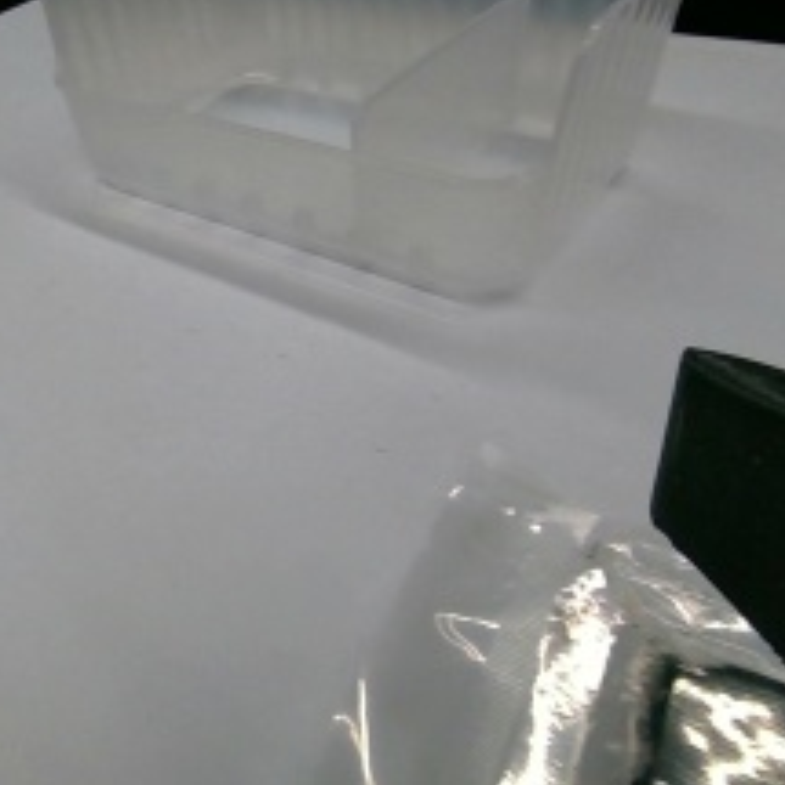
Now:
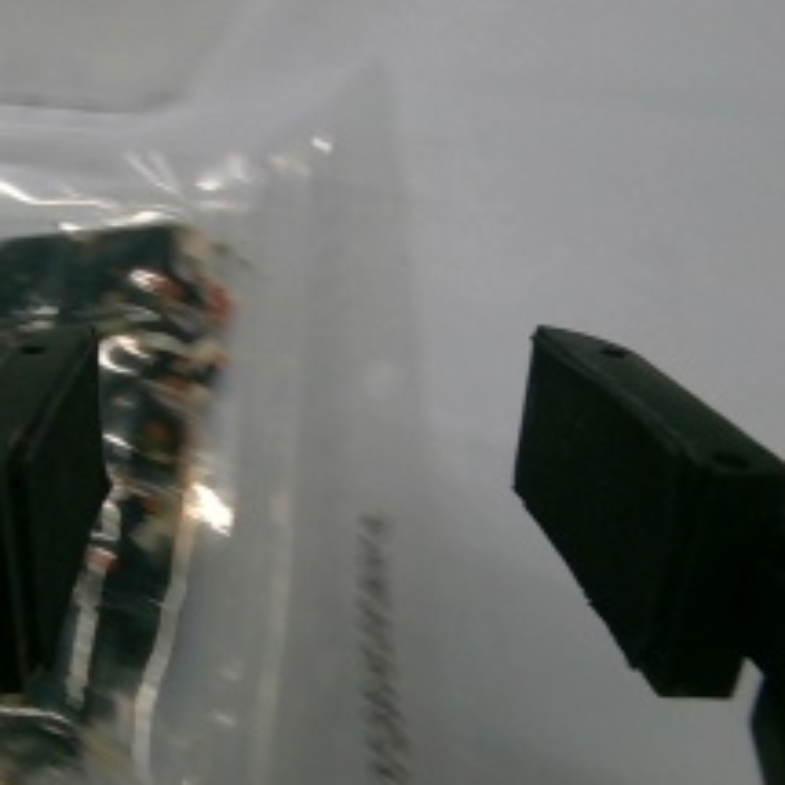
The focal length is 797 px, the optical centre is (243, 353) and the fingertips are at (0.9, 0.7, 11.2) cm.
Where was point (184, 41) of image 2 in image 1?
[535, 250]
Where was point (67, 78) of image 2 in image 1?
[409, 256]
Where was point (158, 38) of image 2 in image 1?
[518, 245]
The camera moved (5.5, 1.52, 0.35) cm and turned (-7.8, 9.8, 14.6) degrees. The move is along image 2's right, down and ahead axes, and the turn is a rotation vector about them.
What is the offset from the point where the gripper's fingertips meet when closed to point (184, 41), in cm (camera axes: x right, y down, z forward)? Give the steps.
In image 1: (535, 250)
Lens distortion: small
Without the rotation = (535, 250) rotated by (7.8, -9.8, -14.6) degrees = (348, 92)
Disparity in x = 348 − 184 = 164 px
Pixels from centre = 348 − 243 = 105 px
Depth = (focal length × move right − pixels from centre × move ahead) / disparity = (797 × 5.5 − 105 × 0.35) / 164 = (4383.5 − 36.75) / 164 = 4346.75 / 164 = 26.5 cm
Right of the camera = (x − centre x) × depth / focal length = (184 − 243) × 26.5 / 797 = -2.0 cm
Down from the camera = (y − centre y) × depth / focal length = (41 − 353) × 26.5 / 797 = -10.4 cm
Offset = (right, down, depth) − fingertips = (-2.0, -10.4, 26.5) − (0.9, 0.7, 11.2) = (-2.9, -11.1, 15.3) cm
Is that point where the fingertips would close? no
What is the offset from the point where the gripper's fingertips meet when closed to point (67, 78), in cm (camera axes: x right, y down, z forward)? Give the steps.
In image 1: (409, 256)
Lens distortion: small
Without the rotation = (409, 256) rotated by (7.8, -9.8, -14.6) degrees = (231, 125)
Disparity in x = 231 − 67 = 164 px
Pixels from centre = 231 − 243 = -12 px
Depth = (focal length × move right − pixels from centre × move ahead) / disparity = (797 × 5.5 − (-12) × 0.35) / 164 = (4383.5 − (-4.2)) / 164 = 4387.7 / 164 = 26.8 cm
Right of the camera = (x − centre x) × depth / focal length = (67 − 243) × 26.8 / 797 = -5.9 cm
Down from the camera = (y − centre y) × depth / focal length = (78 − 353) × 26.8 / 797 = -9.2 cm
Offset = (right, down, depth) − fingertips = (-5.9, -9.2, 26.8) − (0.9, 0.7, 11.2) = (-6.8, -9.9, 15.6) cm
Is that point where the fingertips would close? no
